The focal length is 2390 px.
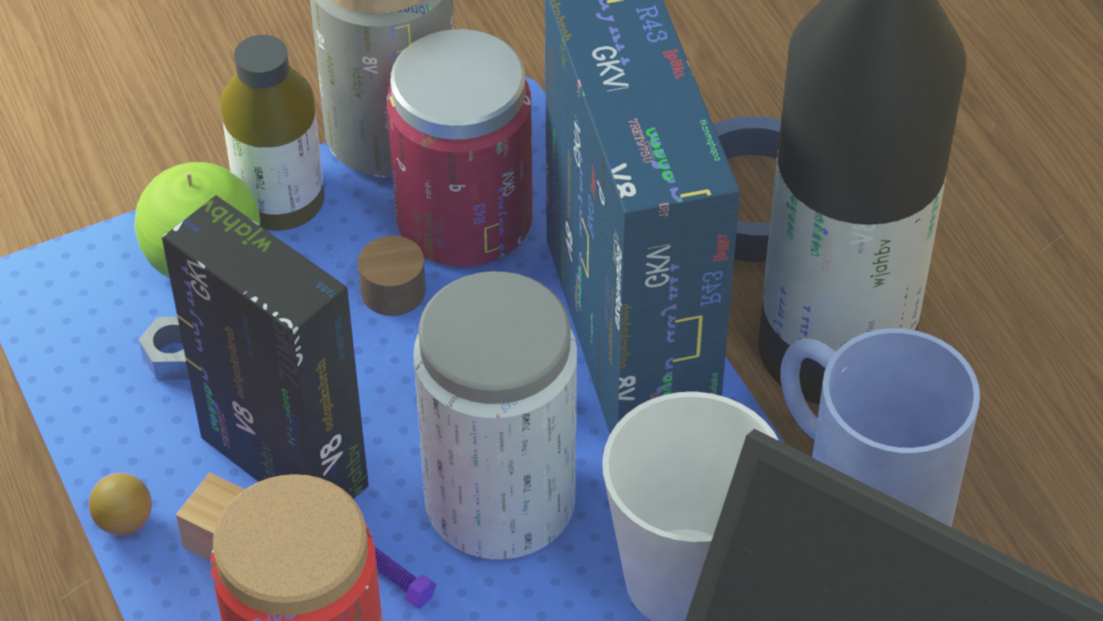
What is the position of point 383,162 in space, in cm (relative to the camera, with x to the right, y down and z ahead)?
(-10.1, -8.8, 143.1)

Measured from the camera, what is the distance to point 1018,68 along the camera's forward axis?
1.507 meters

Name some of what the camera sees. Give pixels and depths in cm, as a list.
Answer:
- nut (157, 340): 135.9 cm

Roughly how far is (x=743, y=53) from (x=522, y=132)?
9.12 inches

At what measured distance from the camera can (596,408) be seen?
1339mm

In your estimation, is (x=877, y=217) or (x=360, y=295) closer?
(x=877, y=217)

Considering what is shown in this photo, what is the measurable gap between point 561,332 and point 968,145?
15.60 inches

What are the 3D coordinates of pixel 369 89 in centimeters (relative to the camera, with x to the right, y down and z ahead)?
(-10.5, -12.8, 138.3)

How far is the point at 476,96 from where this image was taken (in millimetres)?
1320

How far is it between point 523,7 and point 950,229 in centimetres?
31.8

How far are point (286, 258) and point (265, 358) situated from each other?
5.3cm

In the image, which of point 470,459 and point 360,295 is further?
point 360,295

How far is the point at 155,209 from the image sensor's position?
1.354 metres

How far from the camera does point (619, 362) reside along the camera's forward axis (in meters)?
1.253

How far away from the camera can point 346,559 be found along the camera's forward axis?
1112mm

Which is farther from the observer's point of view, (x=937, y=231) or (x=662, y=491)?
(x=937, y=231)

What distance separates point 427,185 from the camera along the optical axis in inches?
53.08

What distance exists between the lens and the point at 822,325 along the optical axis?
128.8cm
